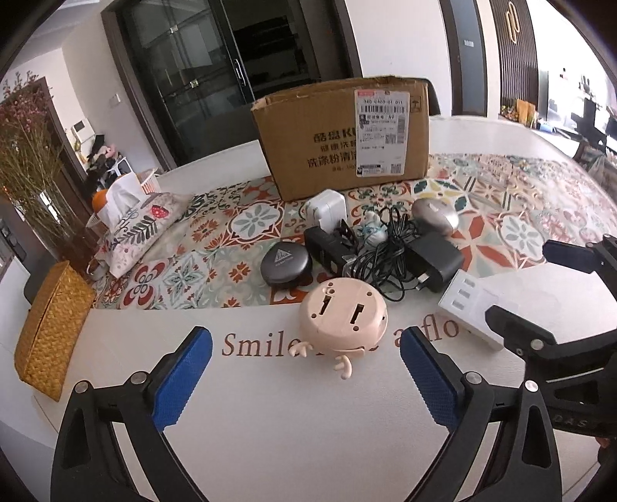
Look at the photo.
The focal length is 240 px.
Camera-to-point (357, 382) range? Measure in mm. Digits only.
168
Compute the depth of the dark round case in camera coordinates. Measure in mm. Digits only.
233
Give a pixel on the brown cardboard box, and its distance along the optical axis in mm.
(339, 135), 278 millimetres
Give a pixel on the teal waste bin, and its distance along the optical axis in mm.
Teal waste bin not found
